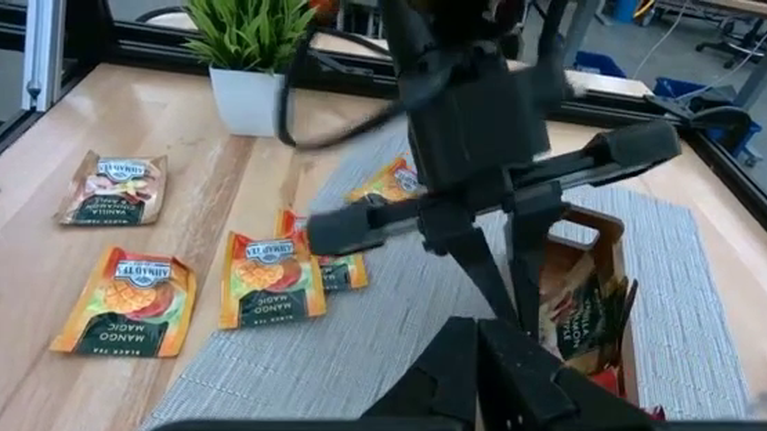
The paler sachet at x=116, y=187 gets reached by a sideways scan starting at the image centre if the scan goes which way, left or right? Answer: left
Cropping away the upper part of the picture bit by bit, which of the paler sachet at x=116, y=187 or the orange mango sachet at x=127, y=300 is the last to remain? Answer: the orange mango sachet
